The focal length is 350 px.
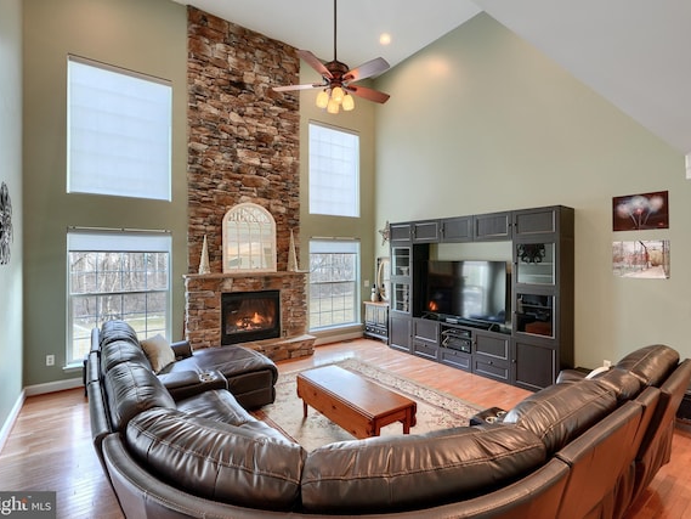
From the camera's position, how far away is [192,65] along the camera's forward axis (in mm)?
5572

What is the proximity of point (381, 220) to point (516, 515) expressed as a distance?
6.53 m

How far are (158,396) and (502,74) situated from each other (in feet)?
19.2

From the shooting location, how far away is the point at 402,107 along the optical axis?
22.6 ft

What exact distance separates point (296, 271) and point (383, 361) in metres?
2.15

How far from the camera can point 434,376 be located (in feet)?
16.6

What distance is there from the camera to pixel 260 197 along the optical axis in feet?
20.3

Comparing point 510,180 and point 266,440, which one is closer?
point 266,440

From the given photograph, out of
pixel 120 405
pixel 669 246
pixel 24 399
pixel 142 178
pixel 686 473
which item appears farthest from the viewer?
pixel 142 178

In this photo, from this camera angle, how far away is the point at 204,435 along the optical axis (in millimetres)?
1367

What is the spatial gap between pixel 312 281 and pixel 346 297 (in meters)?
0.87

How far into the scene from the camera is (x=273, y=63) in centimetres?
632

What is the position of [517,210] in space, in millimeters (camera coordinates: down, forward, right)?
(-643, 4563, 2287)

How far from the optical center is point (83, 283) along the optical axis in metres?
4.86

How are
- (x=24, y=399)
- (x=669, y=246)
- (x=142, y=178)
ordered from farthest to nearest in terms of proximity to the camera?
(x=142, y=178)
(x=24, y=399)
(x=669, y=246)

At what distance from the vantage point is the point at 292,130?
6.54m

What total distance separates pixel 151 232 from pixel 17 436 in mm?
2733

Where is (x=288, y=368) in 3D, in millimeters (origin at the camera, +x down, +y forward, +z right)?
(1673, 5435, -865)

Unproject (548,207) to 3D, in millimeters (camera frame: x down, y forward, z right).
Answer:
(-649, 4263, 2522)

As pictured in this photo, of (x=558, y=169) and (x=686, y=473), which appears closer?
(x=686, y=473)

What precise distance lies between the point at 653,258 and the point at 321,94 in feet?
13.2

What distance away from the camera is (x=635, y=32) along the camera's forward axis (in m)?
1.58

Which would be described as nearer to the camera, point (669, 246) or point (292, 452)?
point (292, 452)
